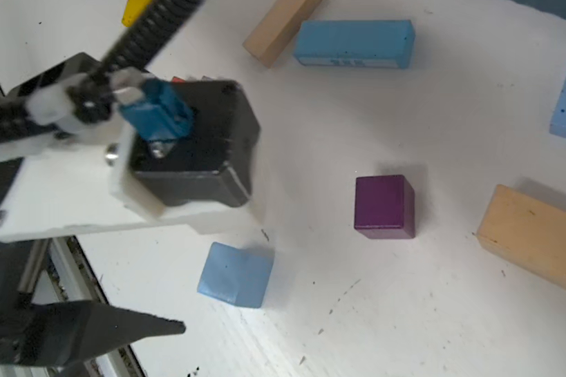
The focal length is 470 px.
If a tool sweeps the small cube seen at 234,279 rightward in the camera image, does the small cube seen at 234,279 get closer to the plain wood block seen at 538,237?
yes
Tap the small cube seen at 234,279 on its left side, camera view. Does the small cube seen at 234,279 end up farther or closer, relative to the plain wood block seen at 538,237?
closer
